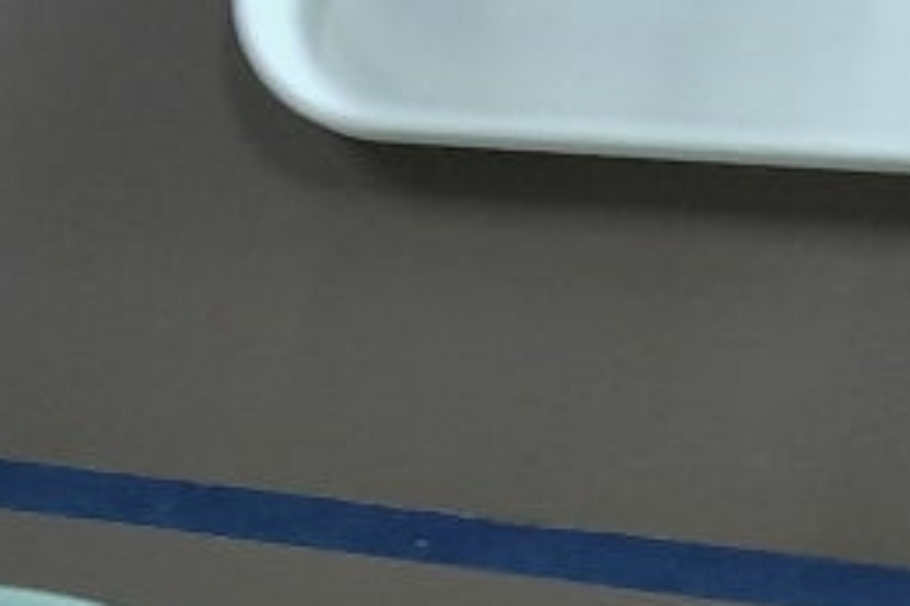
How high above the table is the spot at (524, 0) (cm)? about 0.0 cm
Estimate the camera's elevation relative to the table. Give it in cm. about 29.8 cm
